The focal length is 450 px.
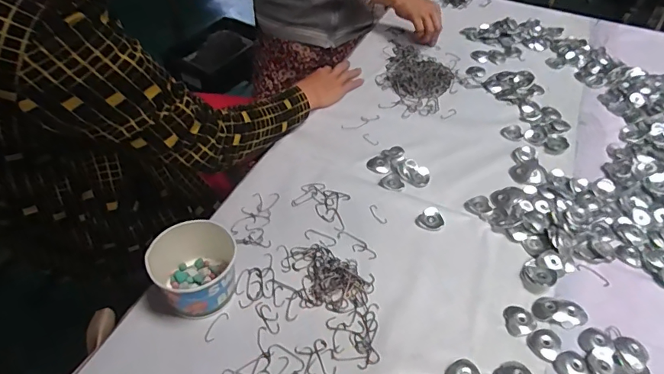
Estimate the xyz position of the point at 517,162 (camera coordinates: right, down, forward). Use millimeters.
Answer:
(293, -39, 710)

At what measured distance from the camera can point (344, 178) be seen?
0.687 m

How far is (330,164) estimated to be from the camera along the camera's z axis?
27.69 inches

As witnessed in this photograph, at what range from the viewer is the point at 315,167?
695 millimetres

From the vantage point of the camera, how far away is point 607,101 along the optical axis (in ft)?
2.732

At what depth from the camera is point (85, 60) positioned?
1.410ft

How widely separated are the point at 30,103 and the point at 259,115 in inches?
11.59

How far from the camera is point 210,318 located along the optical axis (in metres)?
0.520

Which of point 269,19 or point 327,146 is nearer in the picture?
point 327,146

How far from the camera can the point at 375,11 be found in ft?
3.653

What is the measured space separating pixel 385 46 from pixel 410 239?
19.72 inches

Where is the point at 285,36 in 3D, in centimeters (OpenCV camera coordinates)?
(-12.1, -38.9, 116.1)

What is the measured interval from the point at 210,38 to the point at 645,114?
1358 mm

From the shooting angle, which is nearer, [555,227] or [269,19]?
[555,227]

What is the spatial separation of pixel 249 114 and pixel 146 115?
0.569ft

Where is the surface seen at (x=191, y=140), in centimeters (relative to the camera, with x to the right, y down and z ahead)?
(-17.8, -5.9, 57.3)

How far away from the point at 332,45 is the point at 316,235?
73.1 cm

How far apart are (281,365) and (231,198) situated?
25.8 centimetres

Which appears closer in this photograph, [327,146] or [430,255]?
[430,255]

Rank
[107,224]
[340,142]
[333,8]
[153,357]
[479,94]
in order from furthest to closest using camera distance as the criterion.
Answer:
[333,8]
[479,94]
[340,142]
[107,224]
[153,357]

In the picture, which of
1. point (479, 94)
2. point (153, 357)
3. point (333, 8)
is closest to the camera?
point (153, 357)

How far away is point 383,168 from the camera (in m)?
0.700

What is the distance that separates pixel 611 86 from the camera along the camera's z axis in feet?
2.810
